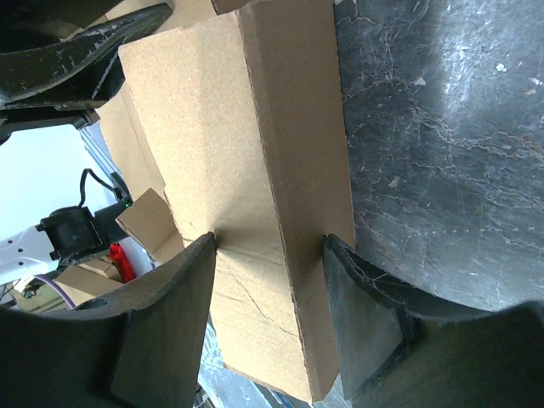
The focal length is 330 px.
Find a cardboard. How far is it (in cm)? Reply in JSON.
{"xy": [235, 91], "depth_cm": 10.3}
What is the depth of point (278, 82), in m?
0.11
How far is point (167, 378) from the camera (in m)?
0.08
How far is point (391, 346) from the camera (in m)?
0.07
